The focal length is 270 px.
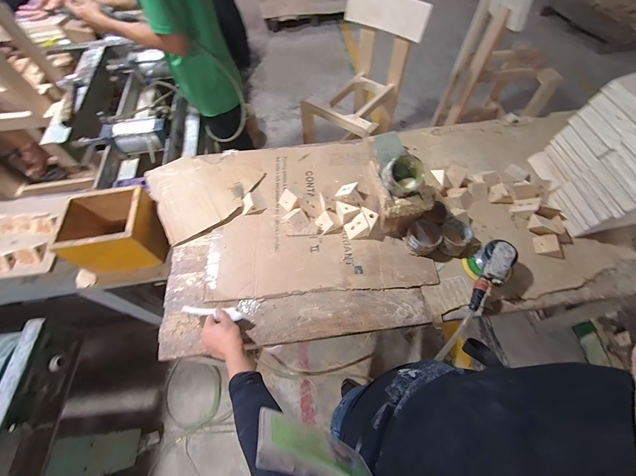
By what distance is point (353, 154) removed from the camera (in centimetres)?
92.1

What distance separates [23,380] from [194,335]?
0.501 meters

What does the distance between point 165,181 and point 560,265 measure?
3.742ft

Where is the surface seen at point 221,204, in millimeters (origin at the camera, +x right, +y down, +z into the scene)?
(-286, -98, 804)

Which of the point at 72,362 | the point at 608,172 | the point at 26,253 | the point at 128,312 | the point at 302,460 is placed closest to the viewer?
the point at 302,460

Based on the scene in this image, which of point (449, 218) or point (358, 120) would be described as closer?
point (449, 218)

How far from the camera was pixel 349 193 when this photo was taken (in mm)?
783

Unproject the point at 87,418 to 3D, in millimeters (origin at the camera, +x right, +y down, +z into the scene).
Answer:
(-995, 780, 1175)

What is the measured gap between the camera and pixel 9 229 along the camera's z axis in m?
0.794

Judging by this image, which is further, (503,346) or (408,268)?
(503,346)

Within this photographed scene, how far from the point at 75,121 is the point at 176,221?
2.036ft

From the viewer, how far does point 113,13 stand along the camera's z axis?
0.872 metres

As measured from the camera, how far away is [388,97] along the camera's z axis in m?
1.561

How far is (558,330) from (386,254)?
118.6 cm

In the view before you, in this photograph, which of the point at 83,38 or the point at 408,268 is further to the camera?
the point at 83,38

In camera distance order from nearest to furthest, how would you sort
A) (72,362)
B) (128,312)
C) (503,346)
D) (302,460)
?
1. (302,460)
2. (72,362)
3. (128,312)
4. (503,346)

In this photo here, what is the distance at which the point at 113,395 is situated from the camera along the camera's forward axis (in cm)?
125.0

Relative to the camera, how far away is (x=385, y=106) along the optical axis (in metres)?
1.613

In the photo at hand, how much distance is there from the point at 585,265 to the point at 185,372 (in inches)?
62.72

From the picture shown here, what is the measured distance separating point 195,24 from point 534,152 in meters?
1.161

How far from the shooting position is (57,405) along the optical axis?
81.3cm

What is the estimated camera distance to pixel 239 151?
92.4cm

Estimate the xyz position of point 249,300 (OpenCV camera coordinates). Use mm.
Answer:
(-170, 156, 674)
